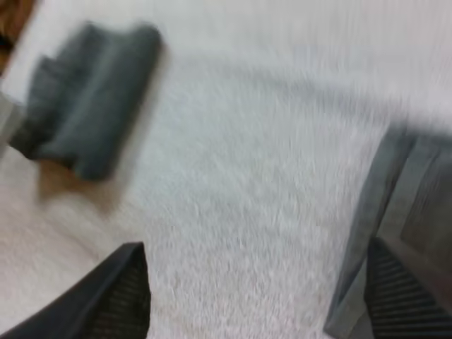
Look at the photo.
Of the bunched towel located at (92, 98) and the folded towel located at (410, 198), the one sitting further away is the bunched towel.
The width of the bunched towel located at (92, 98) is 12 cm.
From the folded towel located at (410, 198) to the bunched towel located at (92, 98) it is 31 cm.
